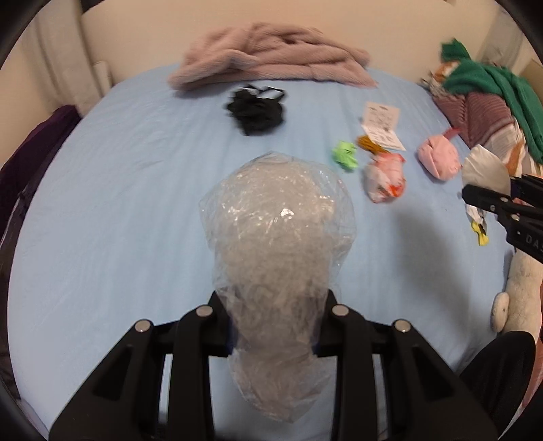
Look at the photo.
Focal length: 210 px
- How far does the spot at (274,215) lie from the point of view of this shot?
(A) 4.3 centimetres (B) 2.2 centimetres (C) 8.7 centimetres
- (C)
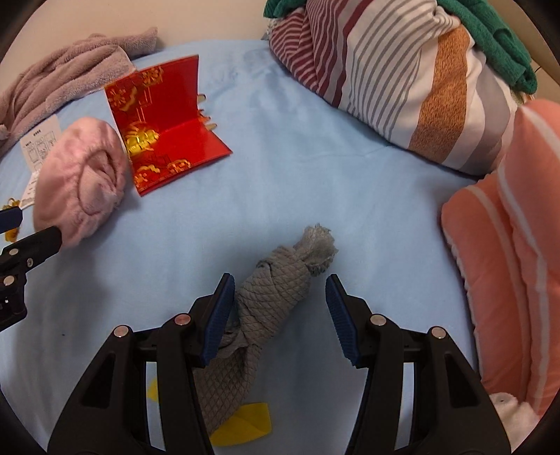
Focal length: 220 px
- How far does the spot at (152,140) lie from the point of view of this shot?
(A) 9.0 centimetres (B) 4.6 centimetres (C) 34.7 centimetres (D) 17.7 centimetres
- (D)
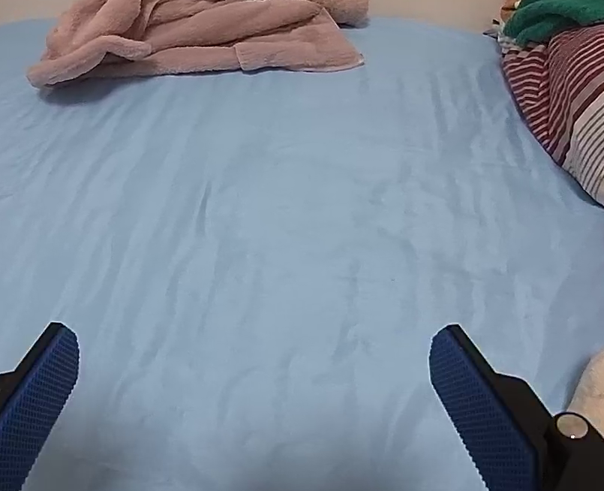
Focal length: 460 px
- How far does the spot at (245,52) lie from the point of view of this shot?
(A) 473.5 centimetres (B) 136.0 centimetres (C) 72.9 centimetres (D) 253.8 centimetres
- (C)
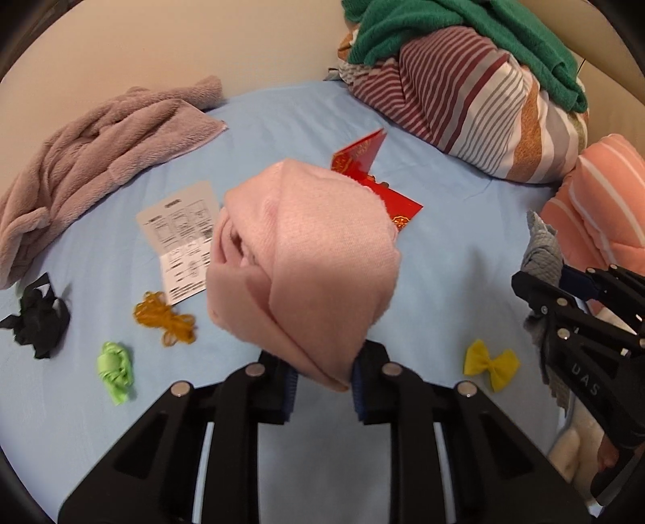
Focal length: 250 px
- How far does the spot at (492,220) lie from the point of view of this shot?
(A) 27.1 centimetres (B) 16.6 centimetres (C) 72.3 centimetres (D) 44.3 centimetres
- (A)
